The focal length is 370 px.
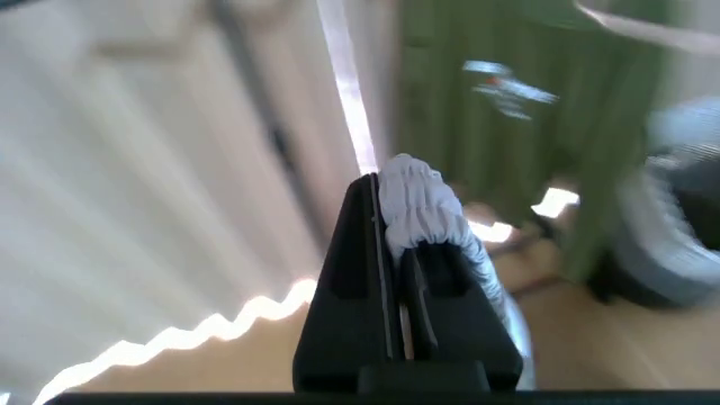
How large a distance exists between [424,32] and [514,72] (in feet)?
0.68

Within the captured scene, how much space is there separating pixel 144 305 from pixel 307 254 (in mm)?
544

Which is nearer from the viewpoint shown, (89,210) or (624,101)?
(624,101)

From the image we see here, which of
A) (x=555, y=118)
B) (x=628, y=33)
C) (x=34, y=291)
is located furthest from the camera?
(x=34, y=291)

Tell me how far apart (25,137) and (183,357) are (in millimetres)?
941

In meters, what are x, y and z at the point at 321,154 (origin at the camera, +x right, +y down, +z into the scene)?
(-0.088, -0.132, 0.966)

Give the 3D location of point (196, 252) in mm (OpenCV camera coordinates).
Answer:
(-471, 143, 1087)

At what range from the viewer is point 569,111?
0.68 meters

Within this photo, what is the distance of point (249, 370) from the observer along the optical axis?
1.26m

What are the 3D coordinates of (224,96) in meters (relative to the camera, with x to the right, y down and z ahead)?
(-0.282, -0.235, 0.789)

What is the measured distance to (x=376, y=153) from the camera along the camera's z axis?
40.18 inches

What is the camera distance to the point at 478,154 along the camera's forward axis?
0.91 meters

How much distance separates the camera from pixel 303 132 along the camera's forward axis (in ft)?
2.94

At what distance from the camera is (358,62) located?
2.641ft

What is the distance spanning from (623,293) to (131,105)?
1.40 m

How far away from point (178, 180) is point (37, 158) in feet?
0.88

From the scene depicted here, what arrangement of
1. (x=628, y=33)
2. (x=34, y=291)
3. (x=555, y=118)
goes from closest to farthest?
(x=628, y=33) → (x=555, y=118) → (x=34, y=291)

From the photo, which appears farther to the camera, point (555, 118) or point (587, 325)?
point (587, 325)

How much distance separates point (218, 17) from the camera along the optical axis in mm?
674

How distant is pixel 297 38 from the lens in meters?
0.74

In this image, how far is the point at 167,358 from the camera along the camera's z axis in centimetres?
134.9

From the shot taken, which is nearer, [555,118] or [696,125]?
[555,118]

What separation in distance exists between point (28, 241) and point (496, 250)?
4.447ft
